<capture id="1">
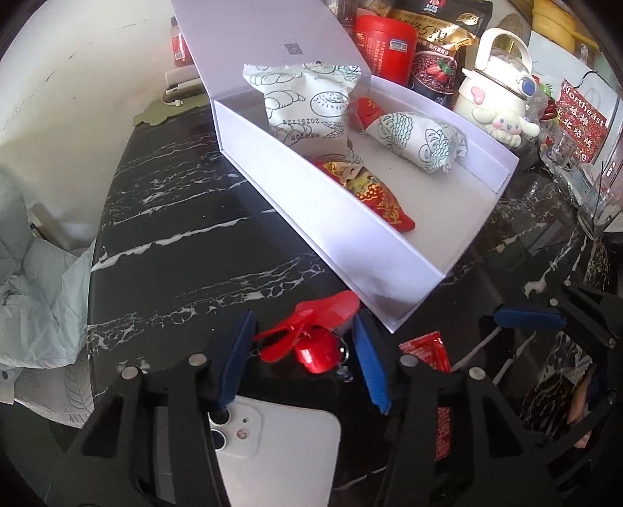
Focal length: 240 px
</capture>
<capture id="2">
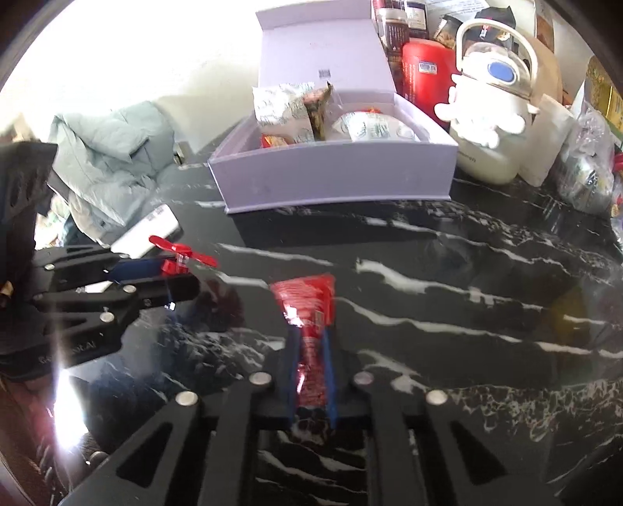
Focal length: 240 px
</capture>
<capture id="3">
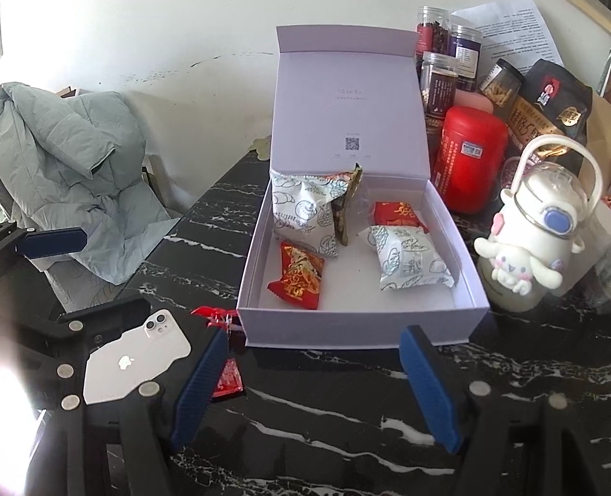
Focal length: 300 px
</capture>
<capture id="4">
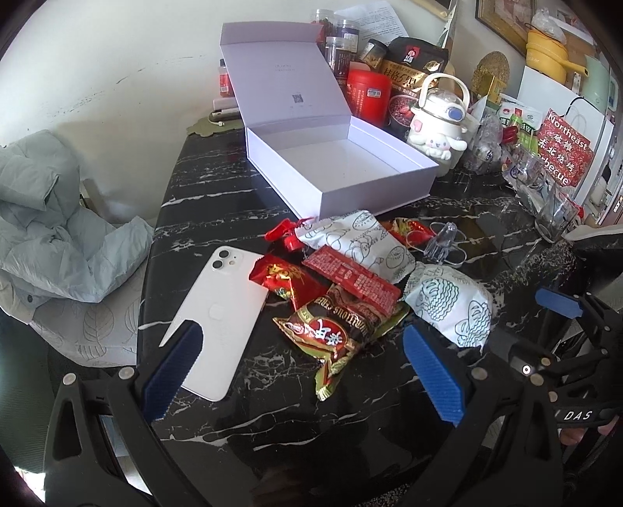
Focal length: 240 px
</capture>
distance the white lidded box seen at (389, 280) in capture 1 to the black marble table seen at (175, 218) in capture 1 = 15.8 centimeters.
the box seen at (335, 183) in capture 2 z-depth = 19.9 centimeters.
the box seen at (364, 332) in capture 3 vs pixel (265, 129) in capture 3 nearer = The box seen at (364, 332) in capture 3.
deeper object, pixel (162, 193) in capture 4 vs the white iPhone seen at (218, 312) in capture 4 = Pixel (162, 193) in capture 4.
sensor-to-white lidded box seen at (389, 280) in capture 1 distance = 10.5 centimeters.
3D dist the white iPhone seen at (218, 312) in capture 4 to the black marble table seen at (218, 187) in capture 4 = 20.5 centimeters.
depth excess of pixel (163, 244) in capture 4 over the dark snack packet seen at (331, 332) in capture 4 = 9.9 centimeters.
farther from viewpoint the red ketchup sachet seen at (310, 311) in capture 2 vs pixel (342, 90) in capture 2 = Pixel (342, 90) in capture 2.
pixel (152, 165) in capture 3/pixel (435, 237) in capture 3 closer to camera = Pixel (435, 237) in capture 3.
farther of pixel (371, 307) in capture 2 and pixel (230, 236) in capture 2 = Pixel (230, 236) in capture 2.
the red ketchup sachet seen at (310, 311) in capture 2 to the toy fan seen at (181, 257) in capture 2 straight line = 9.3 centimeters.
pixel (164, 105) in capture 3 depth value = 70.6 centimeters.
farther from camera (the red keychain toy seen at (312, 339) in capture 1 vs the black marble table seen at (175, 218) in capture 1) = The black marble table.
